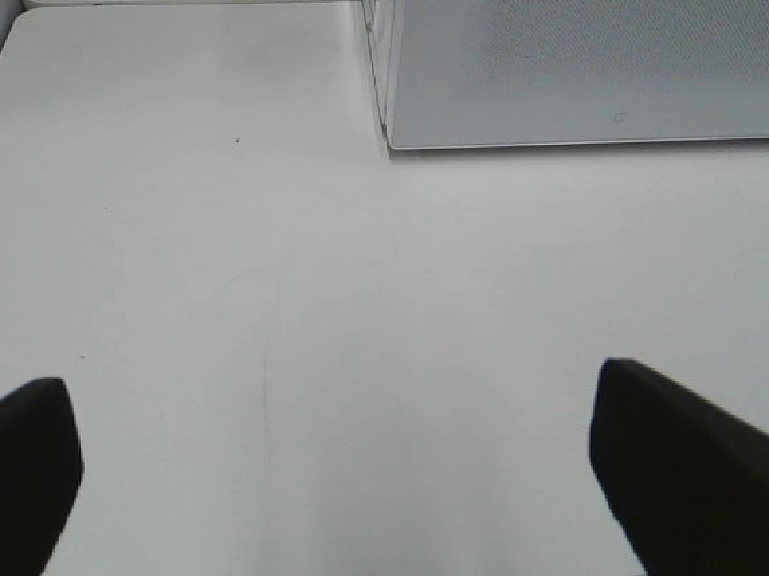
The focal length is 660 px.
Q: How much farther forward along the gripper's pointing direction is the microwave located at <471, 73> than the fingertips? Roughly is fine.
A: 40 cm
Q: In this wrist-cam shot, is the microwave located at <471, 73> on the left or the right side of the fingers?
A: right
